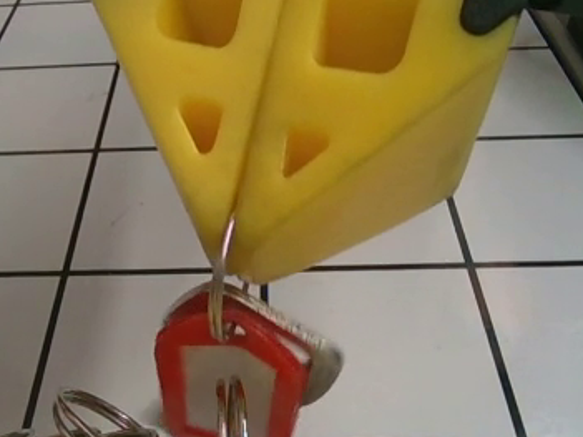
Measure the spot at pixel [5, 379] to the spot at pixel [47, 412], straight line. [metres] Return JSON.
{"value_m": 0.028}
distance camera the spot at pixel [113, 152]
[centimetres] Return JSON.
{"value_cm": 39.2}
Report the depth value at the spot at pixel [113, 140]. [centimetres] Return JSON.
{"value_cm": 40.1}
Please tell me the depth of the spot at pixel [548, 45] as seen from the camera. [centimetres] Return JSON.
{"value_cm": 48.6}
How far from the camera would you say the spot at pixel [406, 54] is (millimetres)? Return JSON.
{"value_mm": 75}
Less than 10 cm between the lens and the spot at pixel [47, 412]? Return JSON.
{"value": false}
